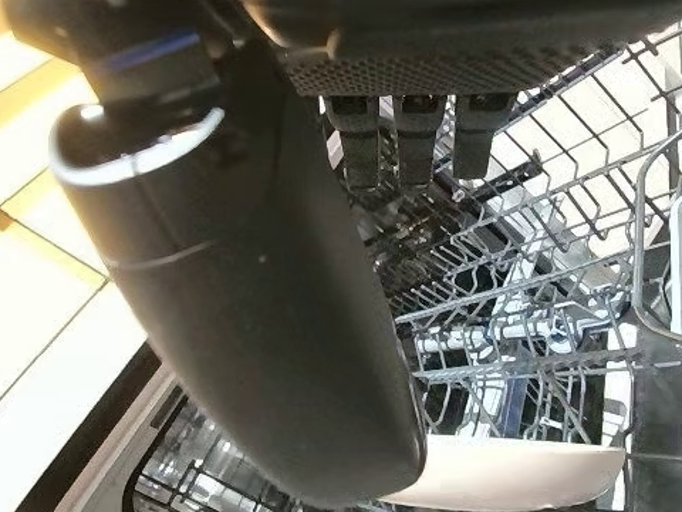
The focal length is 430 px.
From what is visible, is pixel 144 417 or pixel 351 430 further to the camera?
pixel 144 417

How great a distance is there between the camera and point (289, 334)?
6.2 cm

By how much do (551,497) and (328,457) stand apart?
6.47 inches

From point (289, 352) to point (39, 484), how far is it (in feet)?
0.961

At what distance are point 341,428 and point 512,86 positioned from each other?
0.070m

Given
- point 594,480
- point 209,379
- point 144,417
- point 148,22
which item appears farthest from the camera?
point 144,417

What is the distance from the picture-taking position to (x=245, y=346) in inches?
2.49

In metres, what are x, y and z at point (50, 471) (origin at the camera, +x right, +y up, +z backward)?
(-0.174, -0.130, -0.272)

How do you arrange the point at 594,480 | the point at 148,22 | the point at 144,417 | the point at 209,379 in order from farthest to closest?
the point at 144,417, the point at 594,480, the point at 209,379, the point at 148,22

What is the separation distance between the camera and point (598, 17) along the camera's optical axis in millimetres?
56

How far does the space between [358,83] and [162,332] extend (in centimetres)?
5.7

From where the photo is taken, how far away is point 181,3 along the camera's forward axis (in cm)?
4.8

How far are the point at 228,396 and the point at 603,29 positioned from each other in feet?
0.255

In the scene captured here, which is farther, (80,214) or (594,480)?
(594,480)

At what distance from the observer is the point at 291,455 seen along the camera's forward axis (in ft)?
0.256

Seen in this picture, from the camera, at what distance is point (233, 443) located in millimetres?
80

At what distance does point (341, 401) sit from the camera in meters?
0.071

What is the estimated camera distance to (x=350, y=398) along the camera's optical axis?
72 mm

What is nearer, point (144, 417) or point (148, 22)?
point (148, 22)

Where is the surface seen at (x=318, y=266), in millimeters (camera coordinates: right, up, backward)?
(-3, -2, -63)

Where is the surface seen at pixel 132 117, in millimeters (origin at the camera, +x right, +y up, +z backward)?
(-24, 16, -53)

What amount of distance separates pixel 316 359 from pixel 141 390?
0.291 metres

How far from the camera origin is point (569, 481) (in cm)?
18.7
